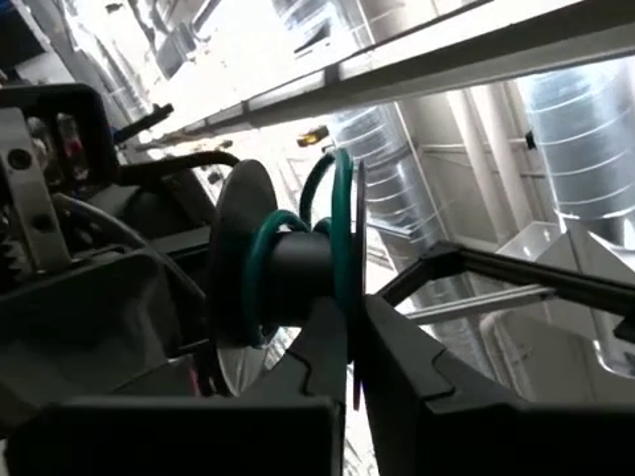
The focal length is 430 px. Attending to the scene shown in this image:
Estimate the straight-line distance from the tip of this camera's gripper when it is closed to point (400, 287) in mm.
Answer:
666

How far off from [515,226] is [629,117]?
117.7cm

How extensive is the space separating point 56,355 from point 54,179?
63 mm

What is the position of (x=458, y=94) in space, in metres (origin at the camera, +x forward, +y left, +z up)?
(2.295, -0.746, 0.763)

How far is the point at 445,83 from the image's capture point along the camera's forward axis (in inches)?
53.31

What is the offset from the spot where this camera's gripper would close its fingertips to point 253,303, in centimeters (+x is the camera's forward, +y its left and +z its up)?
(1.0, 2.5, 0.2)

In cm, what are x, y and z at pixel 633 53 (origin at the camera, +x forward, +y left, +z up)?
(88.8, -64.6, 37.8)

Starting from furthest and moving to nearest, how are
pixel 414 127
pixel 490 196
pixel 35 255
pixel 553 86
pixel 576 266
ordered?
pixel 414 127, pixel 490 196, pixel 576 266, pixel 553 86, pixel 35 255

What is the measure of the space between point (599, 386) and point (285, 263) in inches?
113.41

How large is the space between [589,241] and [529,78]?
632mm

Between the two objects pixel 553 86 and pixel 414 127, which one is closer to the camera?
pixel 553 86

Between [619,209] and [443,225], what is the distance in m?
1.608

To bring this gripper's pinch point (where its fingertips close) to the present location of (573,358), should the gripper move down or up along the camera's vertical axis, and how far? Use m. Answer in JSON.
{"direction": "down", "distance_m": 0.657}

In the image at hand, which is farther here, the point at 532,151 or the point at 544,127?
the point at 532,151

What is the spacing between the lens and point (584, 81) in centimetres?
132.8

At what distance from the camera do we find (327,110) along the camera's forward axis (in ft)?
7.073

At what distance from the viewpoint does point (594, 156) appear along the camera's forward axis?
1.426 meters

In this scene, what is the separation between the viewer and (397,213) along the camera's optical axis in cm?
293.8

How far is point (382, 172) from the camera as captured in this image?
9.270ft

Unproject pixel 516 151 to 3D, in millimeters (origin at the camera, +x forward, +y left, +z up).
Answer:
(2263, -1040, 453)

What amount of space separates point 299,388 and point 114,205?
199 millimetres

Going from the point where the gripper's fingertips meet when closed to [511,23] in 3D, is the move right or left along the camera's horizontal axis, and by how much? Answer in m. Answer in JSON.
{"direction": "right", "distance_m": 0.457}

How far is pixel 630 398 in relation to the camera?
7.340ft

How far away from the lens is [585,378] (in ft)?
8.007

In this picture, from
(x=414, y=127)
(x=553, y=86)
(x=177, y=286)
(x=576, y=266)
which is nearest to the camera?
(x=177, y=286)

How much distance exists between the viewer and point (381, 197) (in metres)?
2.931
